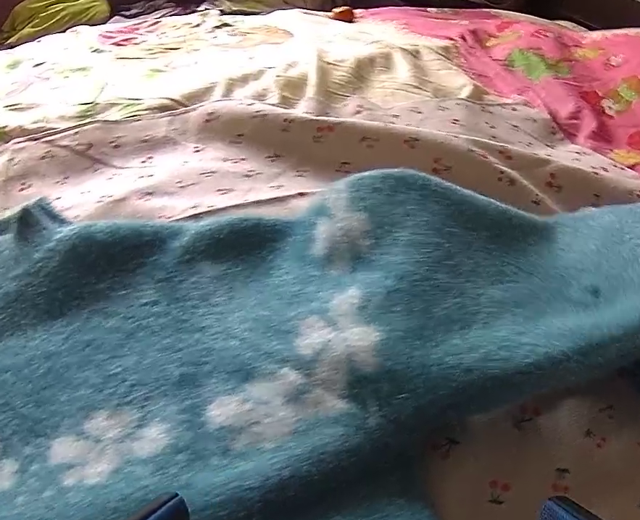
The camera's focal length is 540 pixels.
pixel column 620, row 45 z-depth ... 0.66 m.
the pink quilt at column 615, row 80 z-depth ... 0.62 m.
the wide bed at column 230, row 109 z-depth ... 0.48 m.
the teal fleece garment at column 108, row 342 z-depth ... 0.25 m.
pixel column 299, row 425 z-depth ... 0.21 m.
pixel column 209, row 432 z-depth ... 0.21 m.
